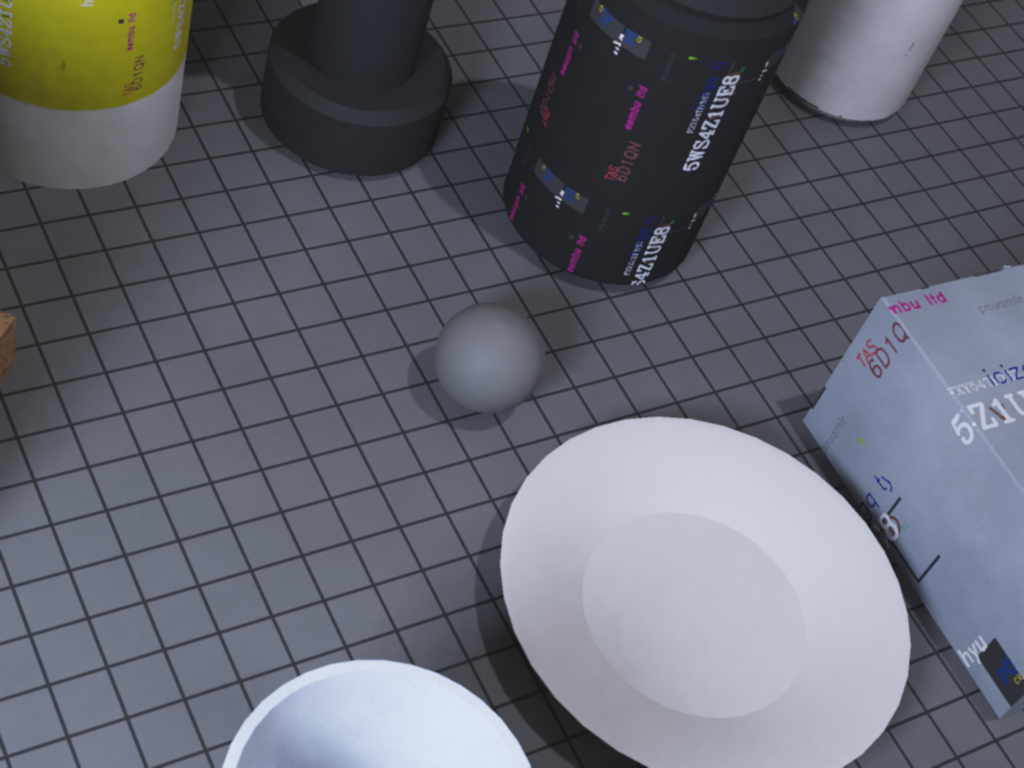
In camera coordinates, the plate at pixel (704, 599) has a depth of 56.7 cm.
Looking at the surface at (919, 106) and the surface at (120, 55), what sits nearer the lens is the surface at (120, 55).
Measured from the camera, the ball at pixel (489, 358) is 56.9 cm away.
The surface at (292, 526) has a depth from the camera of 54.9 cm.
The depth at the surface at (585, 52) is 58.0 cm.
The surface at (691, 102) appears at a camera distance of 57.5 cm.
The range from the camera to the surface at (563, 527) is 56.2 cm.
